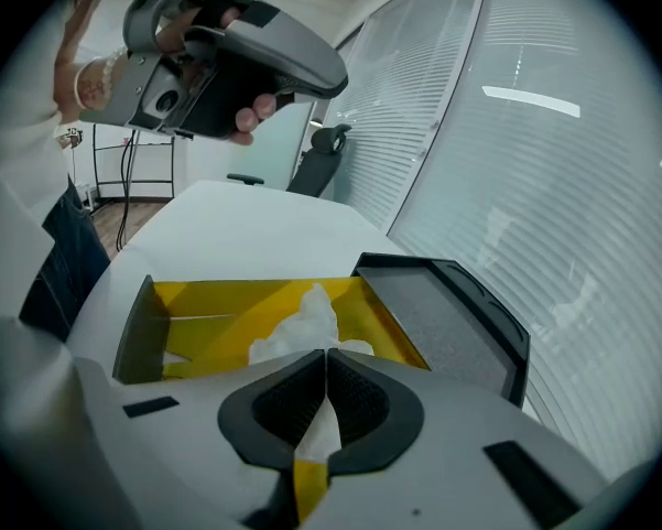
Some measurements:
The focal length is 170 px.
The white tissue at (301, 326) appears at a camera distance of 12.1 cm.
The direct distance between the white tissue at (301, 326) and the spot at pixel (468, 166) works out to 47.9 cm.
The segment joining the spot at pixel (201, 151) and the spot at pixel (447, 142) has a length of 234.6 cm.
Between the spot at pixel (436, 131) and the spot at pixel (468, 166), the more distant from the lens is the spot at pixel (436, 131).
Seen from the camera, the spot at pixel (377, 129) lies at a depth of 57.7 cm.
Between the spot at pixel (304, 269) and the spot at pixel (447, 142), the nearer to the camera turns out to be the spot at pixel (304, 269).
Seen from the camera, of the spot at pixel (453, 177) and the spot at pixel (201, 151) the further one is the spot at pixel (201, 151).
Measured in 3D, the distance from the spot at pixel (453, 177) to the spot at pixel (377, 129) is 44.8 cm.
